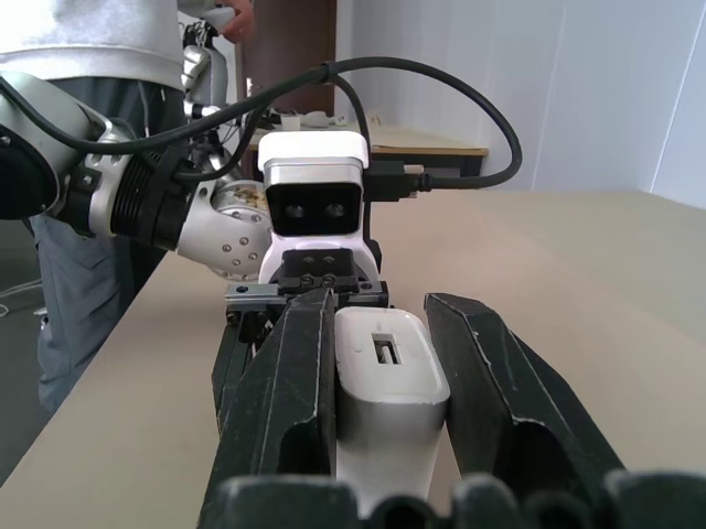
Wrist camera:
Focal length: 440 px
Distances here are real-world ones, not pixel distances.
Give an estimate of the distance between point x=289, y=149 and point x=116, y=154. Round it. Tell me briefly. Roughly 3 inches in a straight line.
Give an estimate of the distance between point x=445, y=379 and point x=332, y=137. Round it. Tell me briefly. Roughly 5 inches in a straight line.
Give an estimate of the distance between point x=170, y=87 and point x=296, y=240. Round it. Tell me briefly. Roughly 31 inches in a straight line.
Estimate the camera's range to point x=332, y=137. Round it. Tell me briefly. About 8 inches.
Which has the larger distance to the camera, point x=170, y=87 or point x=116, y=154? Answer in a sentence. Point x=170, y=87 is further.
